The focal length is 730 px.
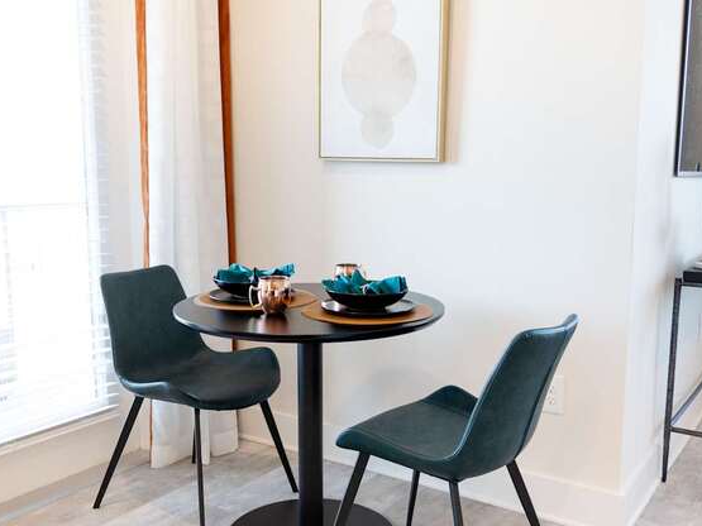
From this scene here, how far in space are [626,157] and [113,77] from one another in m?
1.81

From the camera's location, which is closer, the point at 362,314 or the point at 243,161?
the point at 362,314

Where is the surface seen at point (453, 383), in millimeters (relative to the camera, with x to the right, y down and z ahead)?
(353, 417, 2524)

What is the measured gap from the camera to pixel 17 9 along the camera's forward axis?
235 cm

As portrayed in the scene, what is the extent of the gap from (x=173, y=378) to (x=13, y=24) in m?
1.26

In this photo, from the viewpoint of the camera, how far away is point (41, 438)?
2522mm

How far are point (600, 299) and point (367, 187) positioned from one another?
2.94 feet

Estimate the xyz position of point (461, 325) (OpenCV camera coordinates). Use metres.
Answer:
(0.38, 0.21, 2.50)

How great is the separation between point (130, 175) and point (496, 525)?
1811 millimetres

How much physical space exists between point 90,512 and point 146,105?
1426mm

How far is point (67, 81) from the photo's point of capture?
100 inches

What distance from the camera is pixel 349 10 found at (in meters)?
2.55

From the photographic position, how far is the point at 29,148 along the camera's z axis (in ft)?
7.97

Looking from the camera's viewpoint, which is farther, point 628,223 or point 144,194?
point 144,194

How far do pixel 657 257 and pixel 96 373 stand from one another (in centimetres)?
204

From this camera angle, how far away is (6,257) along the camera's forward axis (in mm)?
2378

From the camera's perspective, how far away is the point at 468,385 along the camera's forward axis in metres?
2.51

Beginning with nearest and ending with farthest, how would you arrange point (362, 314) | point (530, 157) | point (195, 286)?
point (362, 314) < point (530, 157) < point (195, 286)

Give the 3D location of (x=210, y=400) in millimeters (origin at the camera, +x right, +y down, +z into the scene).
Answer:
(-417, 408, 2161)

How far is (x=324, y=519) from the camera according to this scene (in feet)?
7.47

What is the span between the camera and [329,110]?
8.71 feet

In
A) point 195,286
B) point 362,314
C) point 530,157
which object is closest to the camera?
point 362,314

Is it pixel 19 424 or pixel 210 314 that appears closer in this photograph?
pixel 210 314
